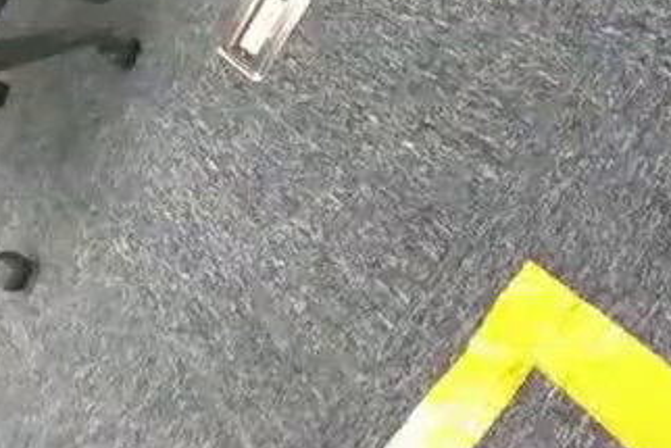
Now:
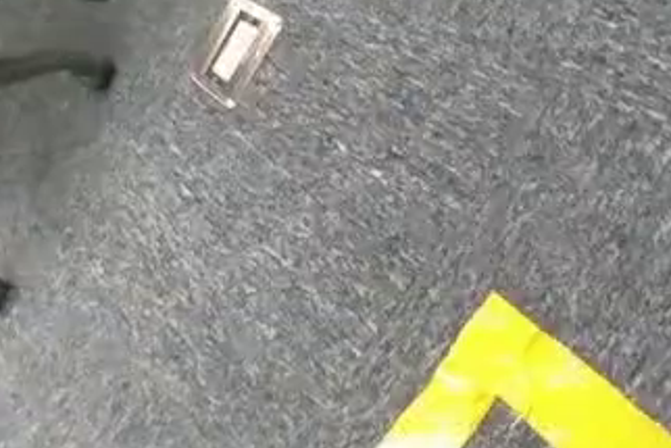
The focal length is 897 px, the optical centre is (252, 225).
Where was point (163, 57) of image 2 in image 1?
[190, 32]
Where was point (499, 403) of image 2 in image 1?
[535, 372]
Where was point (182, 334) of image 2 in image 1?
[209, 308]
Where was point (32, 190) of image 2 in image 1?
[55, 168]
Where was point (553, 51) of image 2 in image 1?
[592, 17]
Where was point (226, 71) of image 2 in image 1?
[253, 45]
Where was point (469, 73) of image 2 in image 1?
[505, 42]
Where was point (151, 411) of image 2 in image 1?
[177, 385]
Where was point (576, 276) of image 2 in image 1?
[615, 243]
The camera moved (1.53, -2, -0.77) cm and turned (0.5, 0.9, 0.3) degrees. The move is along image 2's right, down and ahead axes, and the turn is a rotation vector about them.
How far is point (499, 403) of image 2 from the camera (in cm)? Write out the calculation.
Match in image 1: (535, 372)
Lens distortion: small
Without the rotation = (535, 372) rotated by (-0.5, -0.9, -0.3) degrees = (521, 378)
Disparity in y = 378 - 403 = -25 px
Pixels from centre = 378 - 225 = 153 px
Depth = (focal length * move down - pixels from centre * move ahead) / disparity = (897 * (-2) - 153 * (-0.77)) / (-25) = (-1794 - (-117.81)) / (-25) = -1676.19 / (-25) = 67.0 cm
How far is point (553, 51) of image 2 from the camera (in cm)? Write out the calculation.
Match in image 1: (592, 17)
Lens distortion: small
Without the rotation = (592, 17) rotated by (-0.5, -0.9, -0.3) degrees = (574, 25)
Disparity in y = 25 - 51 = -26 px
Pixels from centre = 25 - 225 = -200 px
Depth = (focal length * move down - pixels from centre * move ahead) / disparity = (897 * (-2) - (-200) * (-0.77)) / (-26) = (-1794 - 154) / (-26) = -1948 / (-26) = 74.9 cm
